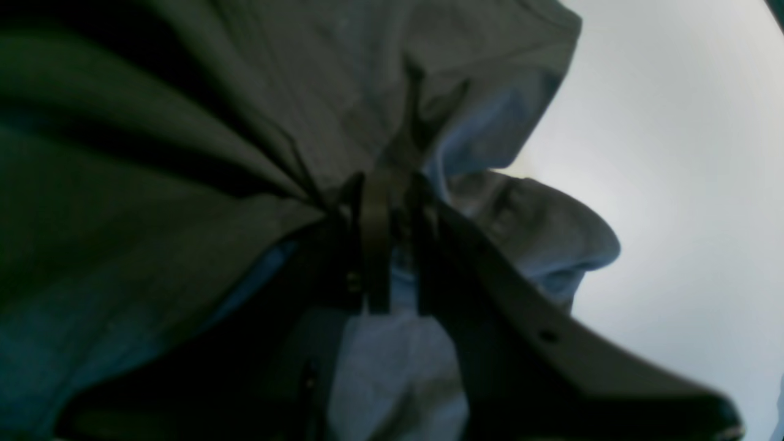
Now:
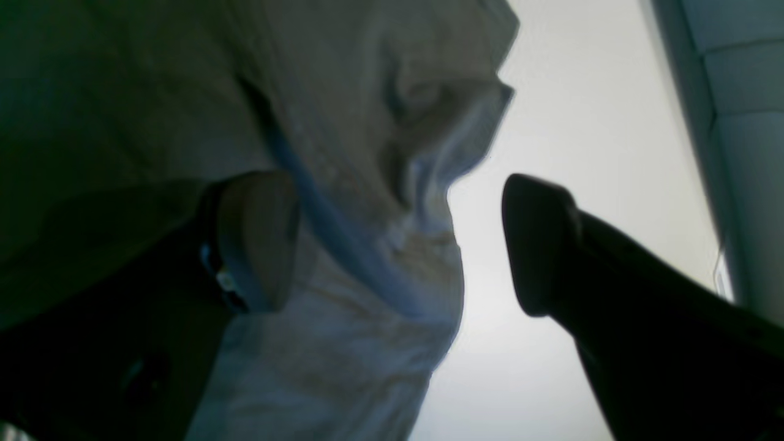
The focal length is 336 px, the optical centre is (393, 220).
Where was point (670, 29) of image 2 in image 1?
out of view
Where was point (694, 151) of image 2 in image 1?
out of view
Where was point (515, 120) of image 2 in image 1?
out of view
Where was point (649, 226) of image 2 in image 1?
[756, 34]
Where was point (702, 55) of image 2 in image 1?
out of view
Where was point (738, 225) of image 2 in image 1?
out of view
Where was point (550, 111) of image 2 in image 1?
out of view
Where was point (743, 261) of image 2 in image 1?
out of view
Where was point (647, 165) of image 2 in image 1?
out of view
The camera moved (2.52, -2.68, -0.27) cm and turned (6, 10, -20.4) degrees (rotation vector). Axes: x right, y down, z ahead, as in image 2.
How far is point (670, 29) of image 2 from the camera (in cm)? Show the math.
In image 1: out of view, so can't triangulate
Depth ≈ 38.6 cm
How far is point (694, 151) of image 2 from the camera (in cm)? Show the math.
In image 1: out of view, so can't triangulate
Depth ≈ 45.6 cm
